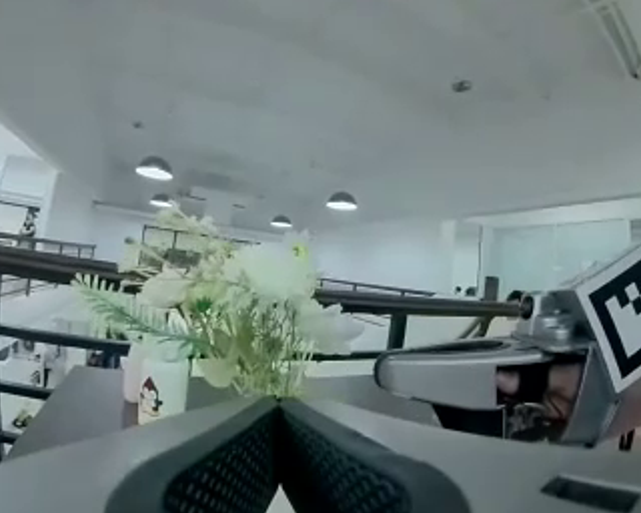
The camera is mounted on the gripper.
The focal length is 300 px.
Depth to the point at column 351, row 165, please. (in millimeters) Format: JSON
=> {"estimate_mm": 5505}
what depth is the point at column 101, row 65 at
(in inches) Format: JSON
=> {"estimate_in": 112.5}
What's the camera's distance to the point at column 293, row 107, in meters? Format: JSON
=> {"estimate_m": 4.007}
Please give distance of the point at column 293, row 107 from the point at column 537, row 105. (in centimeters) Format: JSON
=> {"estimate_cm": 337.2}
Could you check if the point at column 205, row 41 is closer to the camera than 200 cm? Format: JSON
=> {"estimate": false}
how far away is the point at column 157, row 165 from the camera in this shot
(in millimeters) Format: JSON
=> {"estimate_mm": 3467}
